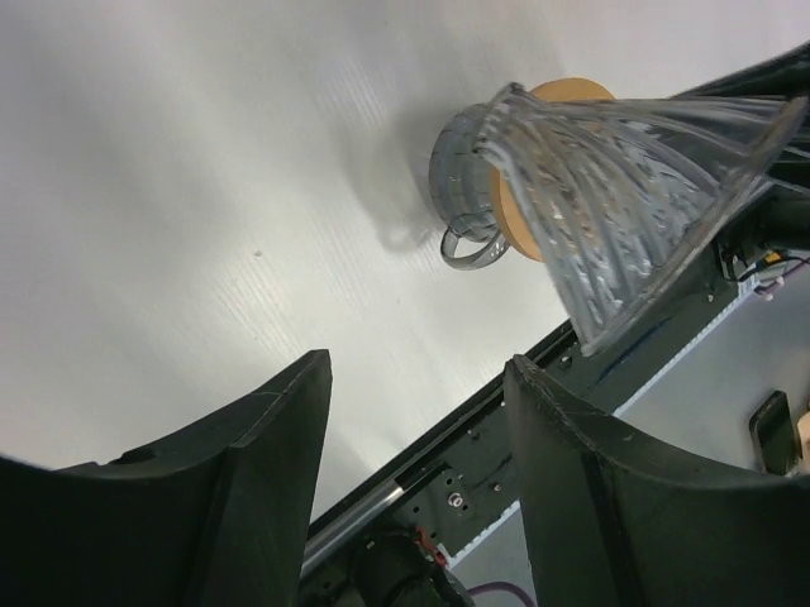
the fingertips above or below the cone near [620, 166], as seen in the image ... Below
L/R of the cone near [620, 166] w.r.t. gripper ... Right
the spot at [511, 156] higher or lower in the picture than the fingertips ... Higher
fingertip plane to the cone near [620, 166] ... 4.9 cm
